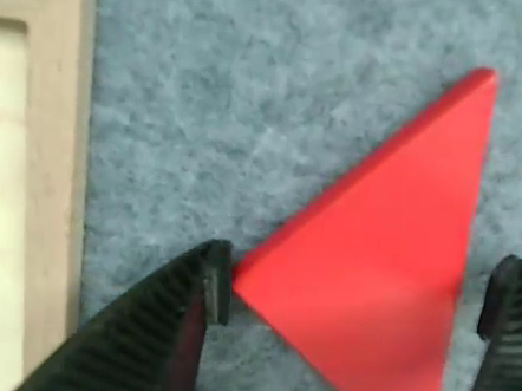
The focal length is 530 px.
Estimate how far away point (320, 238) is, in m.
0.107
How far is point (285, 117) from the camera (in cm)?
11.1
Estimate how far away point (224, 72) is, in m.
0.109
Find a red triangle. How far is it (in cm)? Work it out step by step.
Location: (357, 280)
Edges: (286, 224), (465, 257)
Size in pixels = sqrt((465 - 286)**2 + (257 - 224)**2) = 182 px
Real size ~ 3.7 cm
Depth = focal length * real size / size in pixels = 530 * 3.7 / 182 = 10.8 cm
